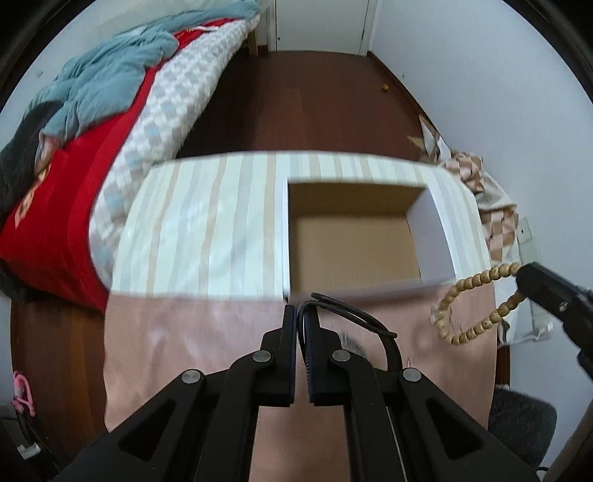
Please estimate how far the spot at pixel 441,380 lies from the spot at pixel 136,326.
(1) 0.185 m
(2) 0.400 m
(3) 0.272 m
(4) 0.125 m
(2) 0.400 m
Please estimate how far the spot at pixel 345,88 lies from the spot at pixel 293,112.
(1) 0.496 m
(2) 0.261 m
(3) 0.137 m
(1) 0.496 m
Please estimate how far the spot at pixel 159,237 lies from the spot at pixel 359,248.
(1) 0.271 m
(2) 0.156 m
(1) 0.271 m
